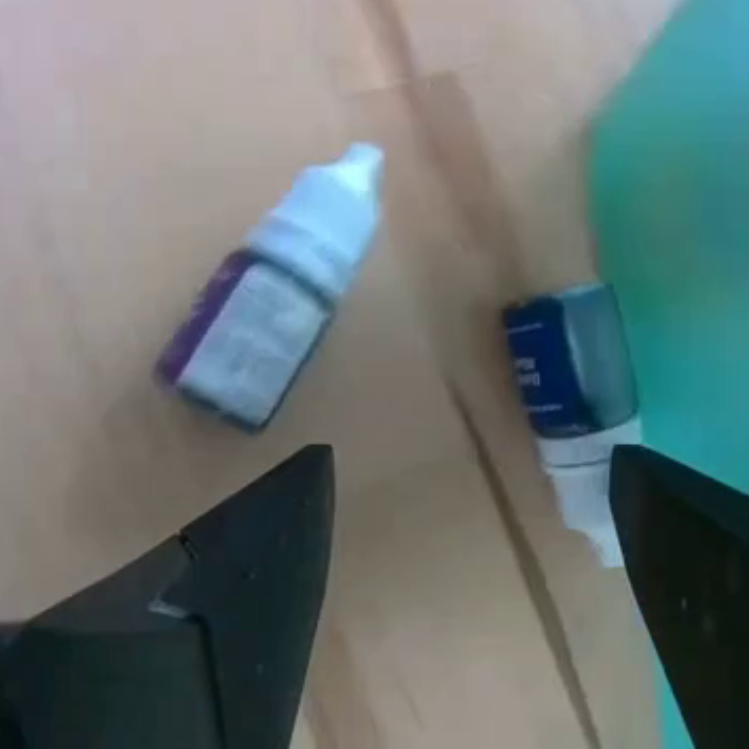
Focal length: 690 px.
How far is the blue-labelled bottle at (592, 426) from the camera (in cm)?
11.4
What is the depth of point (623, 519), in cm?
10.9
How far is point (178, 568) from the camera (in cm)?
6.7
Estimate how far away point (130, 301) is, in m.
0.11
